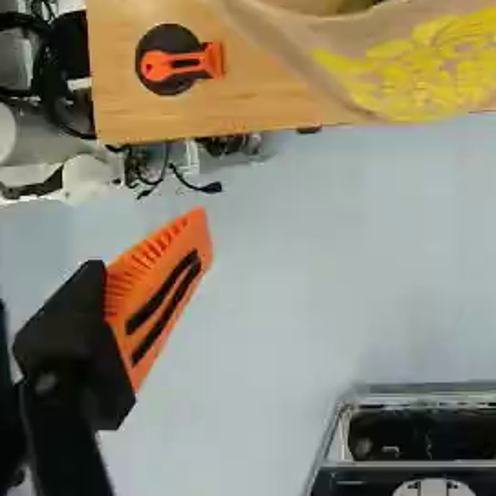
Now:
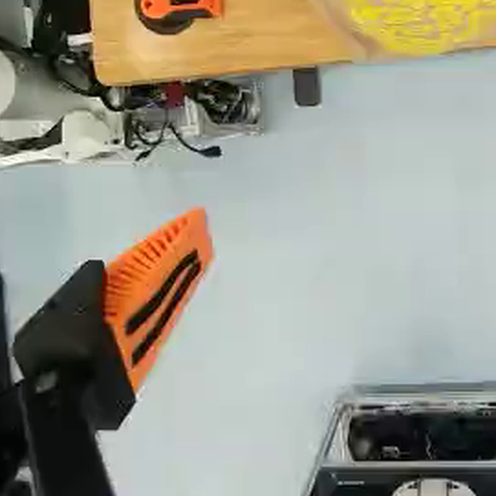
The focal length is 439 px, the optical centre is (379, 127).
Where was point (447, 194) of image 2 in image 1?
[448, 222]
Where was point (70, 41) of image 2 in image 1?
[70, 84]
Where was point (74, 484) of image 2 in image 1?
on the gripper
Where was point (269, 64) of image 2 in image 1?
[271, 125]
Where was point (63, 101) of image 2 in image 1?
[63, 146]
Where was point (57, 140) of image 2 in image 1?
[58, 185]
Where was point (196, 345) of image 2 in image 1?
[198, 372]
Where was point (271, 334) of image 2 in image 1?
[273, 361]
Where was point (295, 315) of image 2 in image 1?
[297, 343]
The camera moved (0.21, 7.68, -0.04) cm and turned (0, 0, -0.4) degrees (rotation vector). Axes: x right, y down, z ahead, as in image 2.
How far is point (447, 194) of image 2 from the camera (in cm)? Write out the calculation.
Same point in image 1: (448, 222)
Lens distortion: small
Corrected for the turn = (448, 222) rotated by (0, 0, 0.4) degrees = (447, 222)
Disparity in y = 222 − 194 = 28 px
Pixels from centre = 222 − 127 = 95 px
Depth = (focal length × move down − pixels from centre × move ahead) ÷ disparity = (439 × 7.68 − 95 × (-0.04)) ÷ 28 = (3371.52 − (-3.8)) ÷ 28 = 3375.32 ÷ 28 = 120.5 cm
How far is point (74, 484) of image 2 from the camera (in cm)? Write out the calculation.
Same point in image 1: it moves with the camera, so can't triangulate
Depth ≈ 8.5 cm
